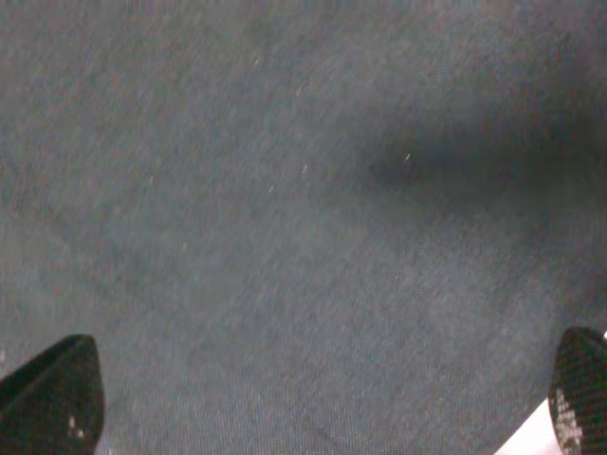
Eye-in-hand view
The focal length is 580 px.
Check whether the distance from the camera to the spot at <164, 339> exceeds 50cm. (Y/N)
N
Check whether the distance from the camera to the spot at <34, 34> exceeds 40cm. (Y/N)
N
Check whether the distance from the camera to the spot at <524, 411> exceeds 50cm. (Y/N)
N
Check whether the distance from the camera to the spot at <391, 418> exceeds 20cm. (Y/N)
Y
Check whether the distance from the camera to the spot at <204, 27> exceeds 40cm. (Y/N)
N
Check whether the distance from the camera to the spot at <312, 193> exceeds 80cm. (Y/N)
N
